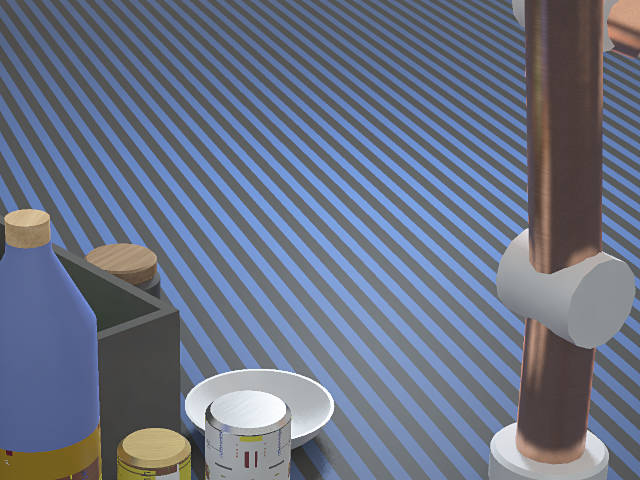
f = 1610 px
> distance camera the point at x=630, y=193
approximately 6.6 feet
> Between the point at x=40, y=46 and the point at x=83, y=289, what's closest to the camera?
the point at x=83, y=289
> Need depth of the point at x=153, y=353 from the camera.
approximately 4.2 feet
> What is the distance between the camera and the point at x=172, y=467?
approximately 3.7 feet
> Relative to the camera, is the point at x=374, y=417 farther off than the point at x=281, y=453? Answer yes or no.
yes
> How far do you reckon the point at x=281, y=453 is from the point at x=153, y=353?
approximately 0.4 feet
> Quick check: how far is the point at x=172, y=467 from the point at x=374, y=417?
approximately 1.2 feet
